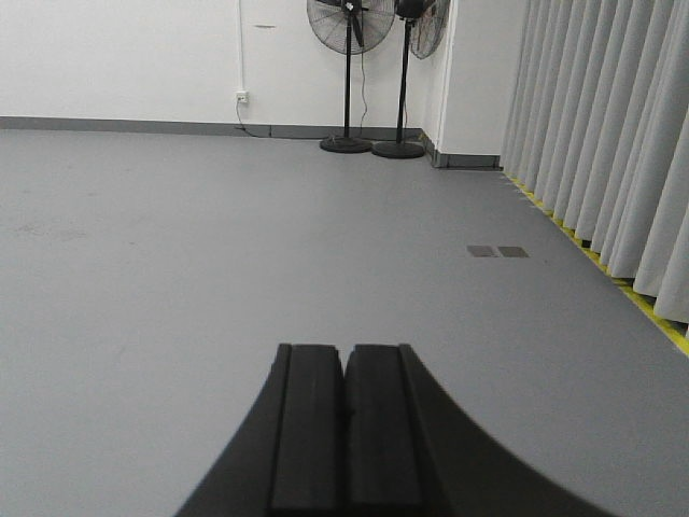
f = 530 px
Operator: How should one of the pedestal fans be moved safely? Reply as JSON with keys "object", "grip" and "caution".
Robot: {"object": "pedestal fan", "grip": "hold the upright pole and keep the base steady", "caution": "switch off and unplug first, and keep clear of the cable and blades"}
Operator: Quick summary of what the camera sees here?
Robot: A mostly empty room with a grey floor, two standing fans by a white wall, a pale curtain on the right and dark gripper fingers in the foreground.
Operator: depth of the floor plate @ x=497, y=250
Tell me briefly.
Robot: The floor plate @ x=497, y=250 sits about 7.7 feet away.
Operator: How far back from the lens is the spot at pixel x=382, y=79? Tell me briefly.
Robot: Its depth is about 12.7 feet.
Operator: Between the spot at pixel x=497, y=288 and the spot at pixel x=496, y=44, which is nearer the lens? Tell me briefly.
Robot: the spot at pixel x=497, y=288
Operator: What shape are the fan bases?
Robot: The fan bases are round and disc-like.
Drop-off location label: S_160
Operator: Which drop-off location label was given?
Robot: The drop-off location label is S_160.
